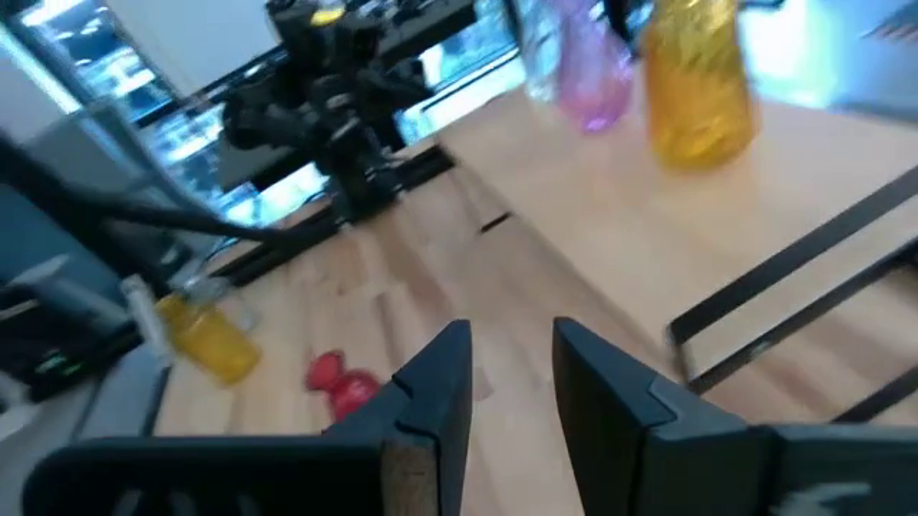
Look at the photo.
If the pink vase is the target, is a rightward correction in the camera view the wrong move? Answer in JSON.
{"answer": "no"}
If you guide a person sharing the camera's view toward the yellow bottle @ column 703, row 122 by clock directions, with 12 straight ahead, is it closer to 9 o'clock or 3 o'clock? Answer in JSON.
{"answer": "3 o'clock"}
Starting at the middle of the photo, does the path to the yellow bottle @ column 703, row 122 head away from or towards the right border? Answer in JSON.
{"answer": "towards"}
